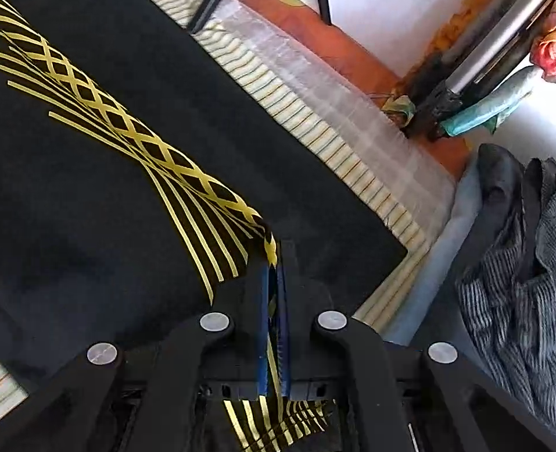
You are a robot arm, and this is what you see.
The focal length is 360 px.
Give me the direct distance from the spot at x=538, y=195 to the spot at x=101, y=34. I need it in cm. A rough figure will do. 41 cm.
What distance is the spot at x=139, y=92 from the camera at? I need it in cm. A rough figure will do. 24 cm.
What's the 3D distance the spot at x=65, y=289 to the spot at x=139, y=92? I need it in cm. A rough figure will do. 15 cm.
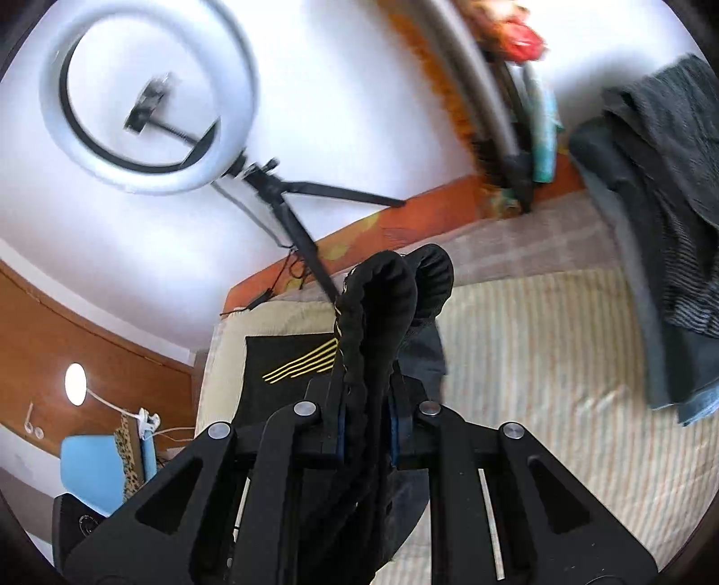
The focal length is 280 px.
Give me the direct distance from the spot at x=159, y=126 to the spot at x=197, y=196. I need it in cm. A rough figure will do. 14 cm.
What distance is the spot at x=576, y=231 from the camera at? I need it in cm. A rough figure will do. 19 cm.
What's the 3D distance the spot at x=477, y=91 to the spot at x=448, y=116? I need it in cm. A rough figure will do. 8 cm.
